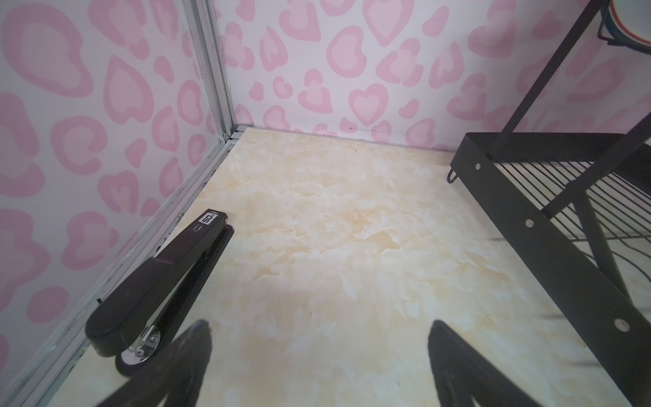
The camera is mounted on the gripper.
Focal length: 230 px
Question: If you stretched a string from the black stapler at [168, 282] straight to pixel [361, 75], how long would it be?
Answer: 0.406 m.

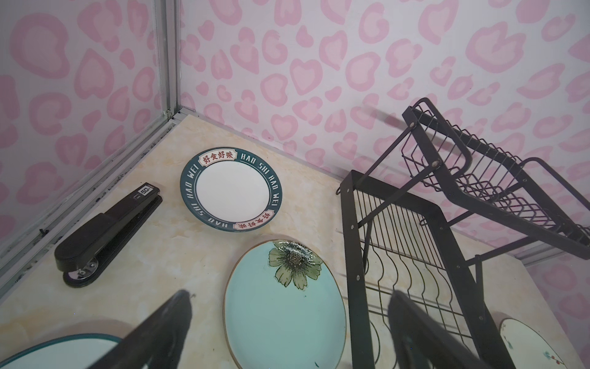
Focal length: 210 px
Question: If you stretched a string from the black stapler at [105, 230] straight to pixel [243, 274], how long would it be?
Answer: 0.192 m.

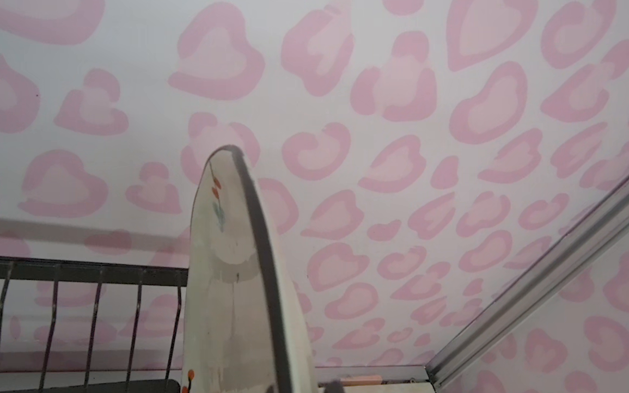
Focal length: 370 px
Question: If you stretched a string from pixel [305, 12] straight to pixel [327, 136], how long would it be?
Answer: 0.094 m.

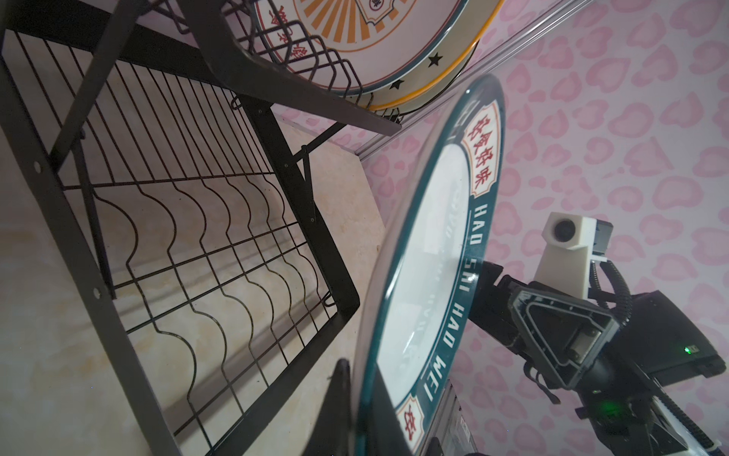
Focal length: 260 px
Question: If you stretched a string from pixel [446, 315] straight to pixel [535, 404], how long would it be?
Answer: 0.717 m.

